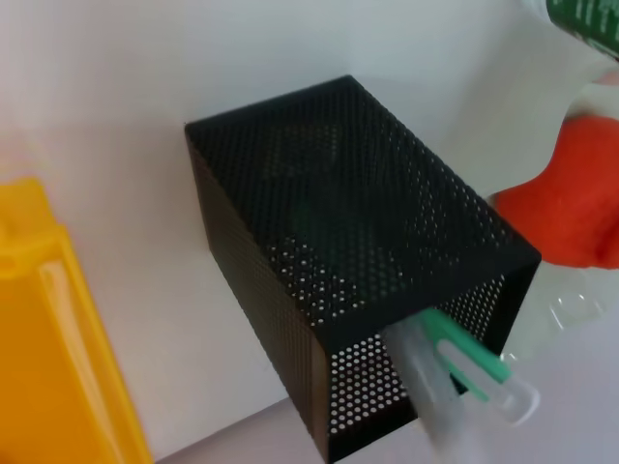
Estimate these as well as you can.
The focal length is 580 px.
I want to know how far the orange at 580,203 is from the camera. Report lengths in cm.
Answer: 30.4 centimeters
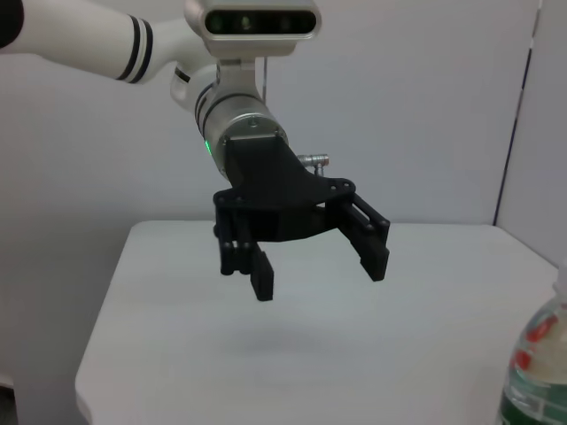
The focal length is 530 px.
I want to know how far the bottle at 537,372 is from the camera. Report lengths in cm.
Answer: 32.1 centimeters
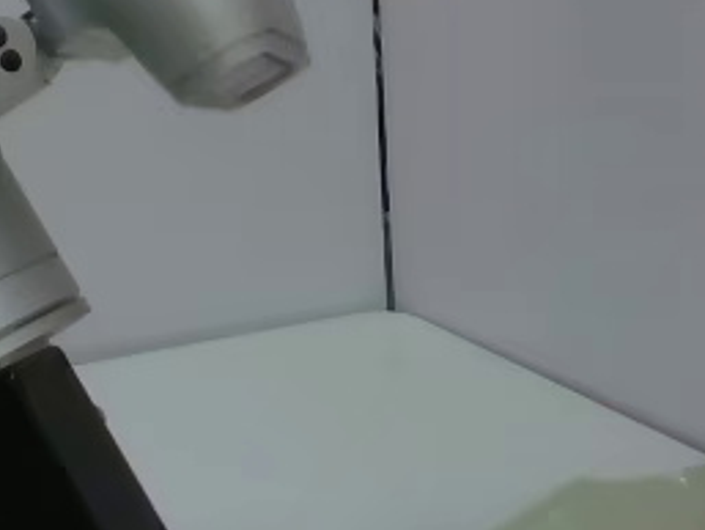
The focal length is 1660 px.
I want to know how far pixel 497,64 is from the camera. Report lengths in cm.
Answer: 84.3 centimeters
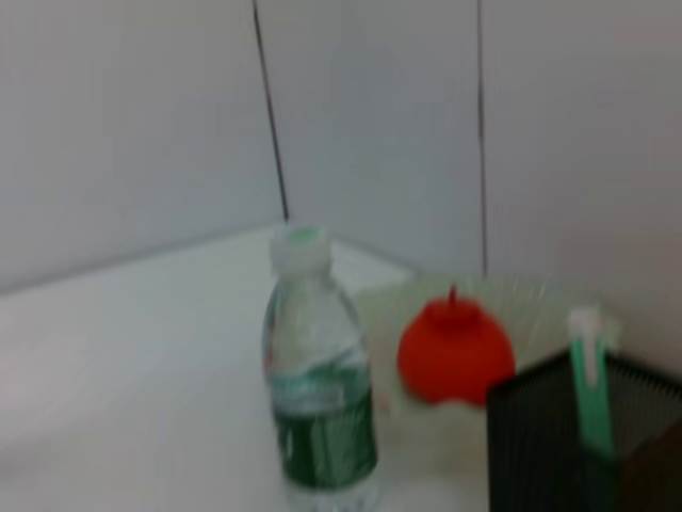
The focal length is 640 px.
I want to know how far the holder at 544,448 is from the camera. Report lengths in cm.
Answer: 28.0 centimeters
